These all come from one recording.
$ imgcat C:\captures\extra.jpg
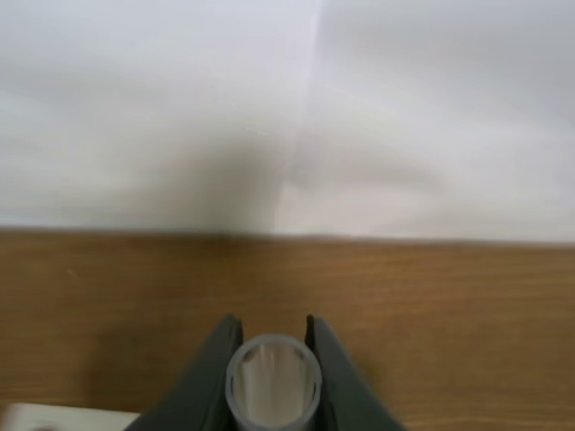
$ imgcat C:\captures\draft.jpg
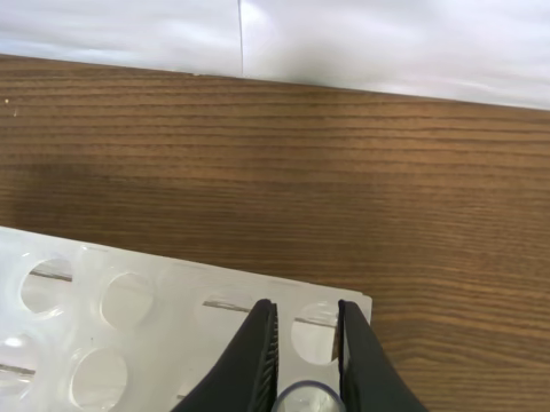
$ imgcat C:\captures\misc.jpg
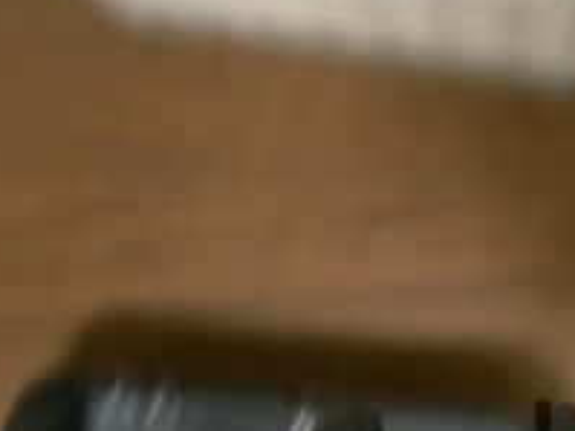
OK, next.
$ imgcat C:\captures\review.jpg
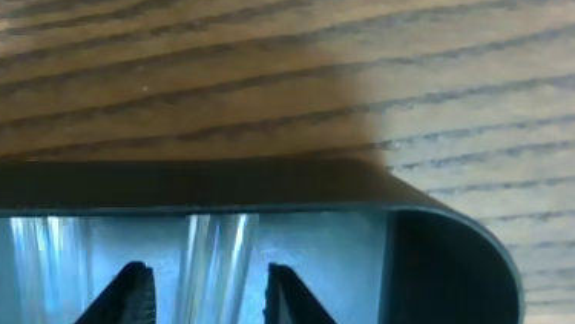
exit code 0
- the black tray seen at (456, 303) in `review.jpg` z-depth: 11.4 cm
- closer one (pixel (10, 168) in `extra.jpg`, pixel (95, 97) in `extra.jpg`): pixel (95, 97) in `extra.jpg`
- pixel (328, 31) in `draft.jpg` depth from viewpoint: 22.7 cm
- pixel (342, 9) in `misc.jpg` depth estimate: 34.6 cm
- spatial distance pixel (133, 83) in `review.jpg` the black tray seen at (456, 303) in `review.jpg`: 8.8 cm
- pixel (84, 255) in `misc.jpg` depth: 38.3 cm
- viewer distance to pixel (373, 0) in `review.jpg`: 11.8 cm
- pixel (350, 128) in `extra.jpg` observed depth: 23.8 cm
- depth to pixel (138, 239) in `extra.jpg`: 30.7 cm
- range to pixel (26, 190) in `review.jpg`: 9.7 cm
